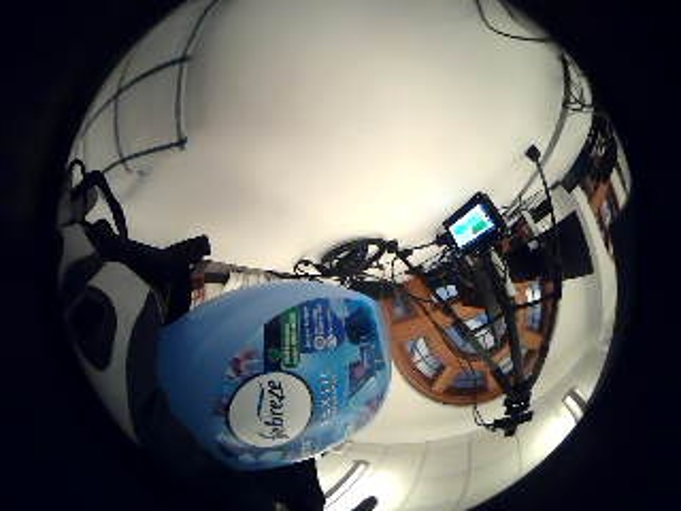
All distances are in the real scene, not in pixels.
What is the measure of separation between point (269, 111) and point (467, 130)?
0.20m

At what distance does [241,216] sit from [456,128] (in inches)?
10.22

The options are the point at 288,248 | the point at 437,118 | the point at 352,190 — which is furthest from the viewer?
the point at 288,248

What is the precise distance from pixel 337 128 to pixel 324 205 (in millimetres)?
96

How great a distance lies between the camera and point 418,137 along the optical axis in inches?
5.22

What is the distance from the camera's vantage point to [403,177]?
0.605ft

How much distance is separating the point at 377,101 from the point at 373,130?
0.090 ft

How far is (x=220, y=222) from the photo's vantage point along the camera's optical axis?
0.507 ft

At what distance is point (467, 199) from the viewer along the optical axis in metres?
0.28

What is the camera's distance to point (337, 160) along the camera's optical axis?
13.9 cm

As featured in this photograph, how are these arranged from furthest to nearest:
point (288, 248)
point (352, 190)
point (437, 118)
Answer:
point (288, 248) > point (352, 190) > point (437, 118)

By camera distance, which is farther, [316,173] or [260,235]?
[260,235]

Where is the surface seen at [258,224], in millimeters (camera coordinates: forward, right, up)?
(183, -108, 27)

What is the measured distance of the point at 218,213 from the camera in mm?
143

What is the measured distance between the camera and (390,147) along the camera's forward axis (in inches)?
5.48

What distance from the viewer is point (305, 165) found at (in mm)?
132

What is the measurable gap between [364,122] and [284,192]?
4.00 inches

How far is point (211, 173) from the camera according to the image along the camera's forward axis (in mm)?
102

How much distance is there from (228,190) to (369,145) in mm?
138

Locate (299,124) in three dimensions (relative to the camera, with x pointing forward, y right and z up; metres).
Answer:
(0.097, -0.034, 0.089)

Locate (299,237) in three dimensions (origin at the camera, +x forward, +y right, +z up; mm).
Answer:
(240, -71, 13)

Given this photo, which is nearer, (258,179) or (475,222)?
(258,179)
